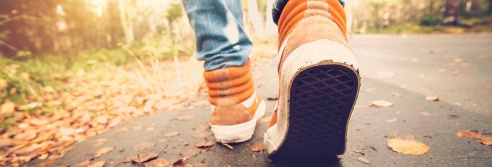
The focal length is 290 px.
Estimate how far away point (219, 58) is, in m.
0.561
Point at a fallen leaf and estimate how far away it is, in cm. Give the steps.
Location: (407, 146)
Edges: (387, 142), (428, 150)
Apparent size = √((428 - 387)² + (150 - 142)²) = 42 px
Real size ≈ 7.6 cm
Depth = focal length × real size / apparent size = 290 × 7.6 / 42 = 52.5 cm
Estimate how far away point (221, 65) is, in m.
0.563
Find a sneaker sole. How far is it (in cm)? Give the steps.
Location: (314, 100)
Edges: (296, 154), (333, 42)
Apparent size = √((333 - 296)² + (154 - 42)²) = 118 px
Real size ≈ 16.1 cm
Depth = focal length × real size / apparent size = 290 × 16.1 / 118 = 39.6 cm
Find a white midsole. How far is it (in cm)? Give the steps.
Location: (295, 68)
Edges: (264, 144), (329, 40)
Apparent size = √((329 - 264)² + (144 - 40)²) = 123 px
Real size ≈ 16.3 cm
Depth = focal length × real size / apparent size = 290 × 16.3 / 123 = 38.4 cm
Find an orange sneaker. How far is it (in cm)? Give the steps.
Location: (233, 103)
Edges: (229, 68), (238, 142)
Apparent size = √((238 - 229)² + (142 - 68)²) = 75 px
Real size ≈ 14.5 cm
Depth = focal length × real size / apparent size = 290 × 14.5 / 75 = 56.1 cm
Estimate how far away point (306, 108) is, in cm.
40.3
